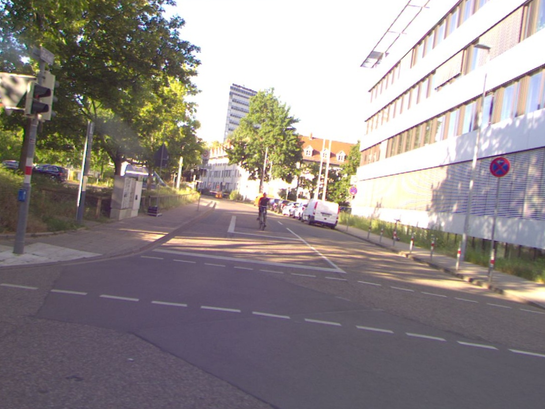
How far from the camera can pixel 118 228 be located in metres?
14.6

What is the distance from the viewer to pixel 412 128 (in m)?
43.6

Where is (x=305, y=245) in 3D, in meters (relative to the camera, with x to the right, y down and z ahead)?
(1.13, 1.42, 17.96)

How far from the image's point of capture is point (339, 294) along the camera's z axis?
29.3ft

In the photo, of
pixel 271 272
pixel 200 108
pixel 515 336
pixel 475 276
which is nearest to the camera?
pixel 515 336

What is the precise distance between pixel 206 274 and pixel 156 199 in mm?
18527

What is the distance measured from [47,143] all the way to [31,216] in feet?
23.0

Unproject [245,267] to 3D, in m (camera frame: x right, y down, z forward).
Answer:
(-0.61, 1.32, 10.85)

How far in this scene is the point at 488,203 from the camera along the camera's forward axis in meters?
27.5

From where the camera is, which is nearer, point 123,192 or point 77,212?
point 77,212

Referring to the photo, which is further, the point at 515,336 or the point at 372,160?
the point at 372,160

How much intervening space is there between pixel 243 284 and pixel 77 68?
12.6m

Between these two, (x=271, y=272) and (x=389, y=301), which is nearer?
(x=389, y=301)

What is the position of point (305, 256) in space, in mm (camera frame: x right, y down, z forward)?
(903, 1438, 14371)

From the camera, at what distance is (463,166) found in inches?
1239

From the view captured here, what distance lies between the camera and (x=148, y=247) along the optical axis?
39.7 feet

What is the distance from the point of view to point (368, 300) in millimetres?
8770

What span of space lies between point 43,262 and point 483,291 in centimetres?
1084

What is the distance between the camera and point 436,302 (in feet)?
32.8

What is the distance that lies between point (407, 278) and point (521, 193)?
1387 cm

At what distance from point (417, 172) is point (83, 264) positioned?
35.2 metres

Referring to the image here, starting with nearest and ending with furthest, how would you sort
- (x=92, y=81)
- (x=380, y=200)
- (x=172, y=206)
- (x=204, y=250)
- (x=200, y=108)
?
(x=204, y=250) → (x=92, y=81) → (x=172, y=206) → (x=200, y=108) → (x=380, y=200)

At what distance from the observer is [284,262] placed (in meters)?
12.6
